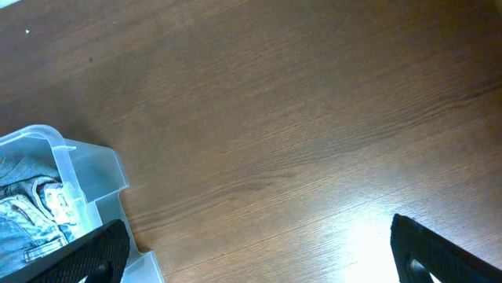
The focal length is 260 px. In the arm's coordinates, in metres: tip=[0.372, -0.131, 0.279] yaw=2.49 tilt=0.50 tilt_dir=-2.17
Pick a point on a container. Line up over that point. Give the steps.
Container: at (88, 163)
Going straight down, the gripper lands at: (254, 176)
Offset right in the image ≈ -0.194 m
Offset up in the image ≈ 0.019 m
Image right, in the arm's axes = (cos(yaw), sin(yaw)) = (cos(2.49), sin(2.49)) = (-0.795, 0.606)
Image up, in the arm's axes = (-sin(yaw), cos(yaw)) = (-0.606, -0.795)
Move = offset right · image right + offset up · image up = -0.194 · (-0.795, 0.606) + 0.019 · (-0.606, -0.795) = (0.143, -0.133) m
New position = tip + move = (0.372, -0.131) + (0.143, -0.133) = (0.515, -0.264) m
Distance to move = √(0.143² + (-0.133)²) = 0.195 m
Lined up already (within 0.02 m)? 0.195 ≥ 0.02, so no
